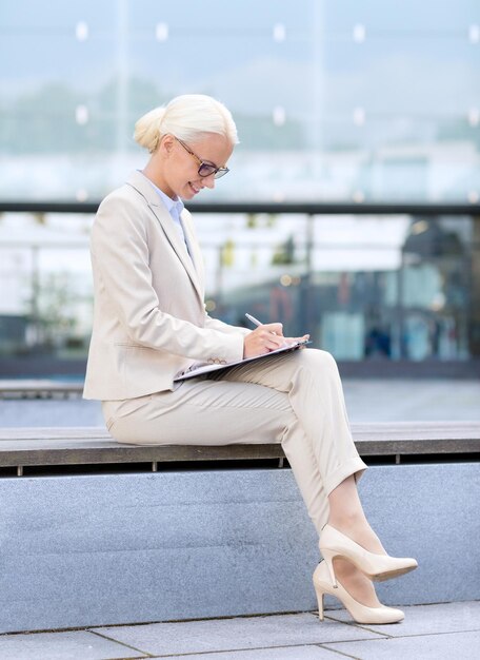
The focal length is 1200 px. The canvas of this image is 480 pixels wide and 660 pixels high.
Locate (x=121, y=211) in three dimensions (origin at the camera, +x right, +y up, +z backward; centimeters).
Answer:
(-40, 40, -405)

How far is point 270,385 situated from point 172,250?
59cm

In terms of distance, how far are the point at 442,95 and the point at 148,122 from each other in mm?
18161

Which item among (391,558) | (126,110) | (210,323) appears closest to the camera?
(391,558)

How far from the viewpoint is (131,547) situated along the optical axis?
3977mm

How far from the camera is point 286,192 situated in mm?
21484

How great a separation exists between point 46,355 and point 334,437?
18.5 meters

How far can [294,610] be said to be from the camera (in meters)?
4.20

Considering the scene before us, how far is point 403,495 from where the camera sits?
4.33 meters

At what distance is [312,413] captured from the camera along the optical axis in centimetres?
389

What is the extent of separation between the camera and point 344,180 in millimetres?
21484

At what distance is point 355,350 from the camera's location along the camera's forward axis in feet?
73.3

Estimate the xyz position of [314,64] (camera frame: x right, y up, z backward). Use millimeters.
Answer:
(1310, 4675, -21141)

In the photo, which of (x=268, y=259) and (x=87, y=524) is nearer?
(x=87, y=524)

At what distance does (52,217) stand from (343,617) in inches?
711

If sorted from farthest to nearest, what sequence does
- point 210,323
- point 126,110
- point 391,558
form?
point 126,110 > point 210,323 > point 391,558

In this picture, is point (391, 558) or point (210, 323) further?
point (210, 323)

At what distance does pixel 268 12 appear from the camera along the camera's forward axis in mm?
20906

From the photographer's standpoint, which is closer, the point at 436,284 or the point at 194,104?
the point at 194,104

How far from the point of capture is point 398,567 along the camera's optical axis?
12.3ft

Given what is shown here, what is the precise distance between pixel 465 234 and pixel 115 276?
18939 mm

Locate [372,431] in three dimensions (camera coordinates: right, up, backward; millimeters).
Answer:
(513, -394, -4648)

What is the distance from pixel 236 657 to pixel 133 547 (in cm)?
63
